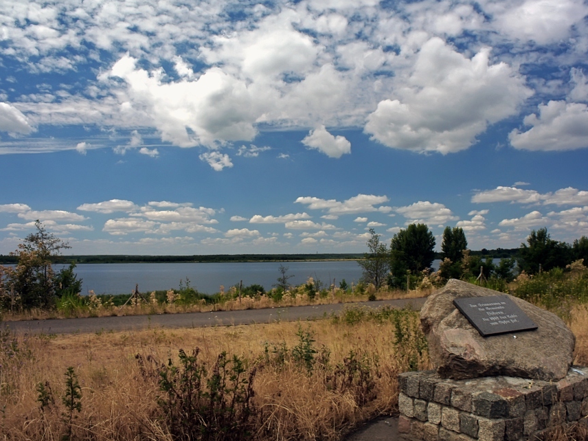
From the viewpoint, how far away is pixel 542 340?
5.48 m

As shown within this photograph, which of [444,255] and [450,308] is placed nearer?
[450,308]

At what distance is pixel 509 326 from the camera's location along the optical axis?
549cm

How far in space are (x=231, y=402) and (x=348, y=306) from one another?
10.7 m

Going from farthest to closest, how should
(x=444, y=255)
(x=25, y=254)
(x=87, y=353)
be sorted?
1. (x=444, y=255)
2. (x=25, y=254)
3. (x=87, y=353)

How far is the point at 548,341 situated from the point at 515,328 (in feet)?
1.33

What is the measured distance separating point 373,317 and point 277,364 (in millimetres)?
6600

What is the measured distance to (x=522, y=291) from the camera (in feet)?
50.8

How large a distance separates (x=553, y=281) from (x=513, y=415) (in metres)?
13.9

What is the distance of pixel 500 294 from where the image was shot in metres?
6.06

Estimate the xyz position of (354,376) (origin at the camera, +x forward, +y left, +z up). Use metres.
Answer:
(6.25, -0.77, -1.97)

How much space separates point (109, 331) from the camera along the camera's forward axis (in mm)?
12437

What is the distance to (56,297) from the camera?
63.4ft

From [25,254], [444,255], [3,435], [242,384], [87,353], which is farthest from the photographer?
[444,255]

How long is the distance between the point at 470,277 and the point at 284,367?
63.9 ft

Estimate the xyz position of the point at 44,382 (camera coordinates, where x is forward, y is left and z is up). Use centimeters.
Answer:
(541, 267, -174)

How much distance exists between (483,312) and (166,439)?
3600 mm

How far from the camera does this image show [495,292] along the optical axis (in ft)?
20.6

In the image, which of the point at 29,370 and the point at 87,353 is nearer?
the point at 29,370

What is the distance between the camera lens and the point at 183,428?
15.1ft

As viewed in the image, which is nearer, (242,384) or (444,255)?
(242,384)

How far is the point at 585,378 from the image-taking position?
511 cm

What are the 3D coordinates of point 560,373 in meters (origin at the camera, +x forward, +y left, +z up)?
(5.09, -2.77, -1.59)
